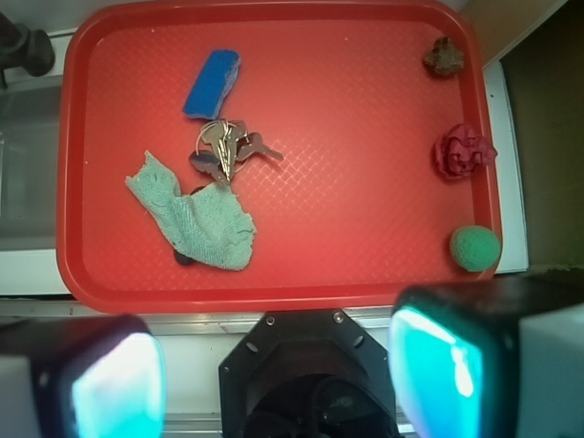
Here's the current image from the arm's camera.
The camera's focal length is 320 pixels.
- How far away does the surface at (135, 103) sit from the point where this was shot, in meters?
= 0.300
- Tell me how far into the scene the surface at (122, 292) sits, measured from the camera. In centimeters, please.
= 28.1
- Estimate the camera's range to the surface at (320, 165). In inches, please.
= 12.0
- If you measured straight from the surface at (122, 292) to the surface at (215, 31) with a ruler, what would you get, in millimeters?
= 274
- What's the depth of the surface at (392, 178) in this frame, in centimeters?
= 30.8
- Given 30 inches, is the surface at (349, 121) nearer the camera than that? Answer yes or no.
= yes
